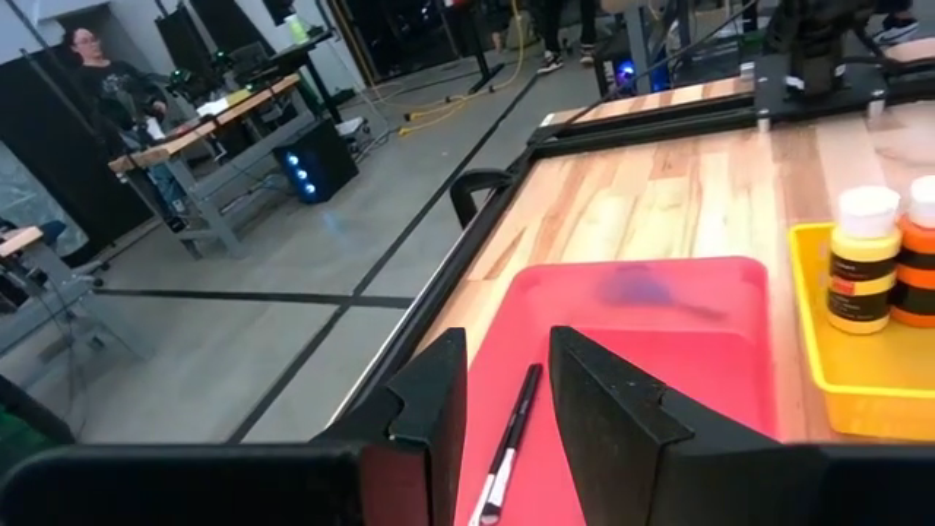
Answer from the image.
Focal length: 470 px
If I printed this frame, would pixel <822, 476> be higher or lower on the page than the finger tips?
lower

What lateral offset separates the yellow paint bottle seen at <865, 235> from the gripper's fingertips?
22.9 cm right

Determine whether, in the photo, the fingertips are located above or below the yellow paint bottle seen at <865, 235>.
below

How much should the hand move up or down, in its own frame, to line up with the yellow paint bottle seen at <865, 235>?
2.4 cm down

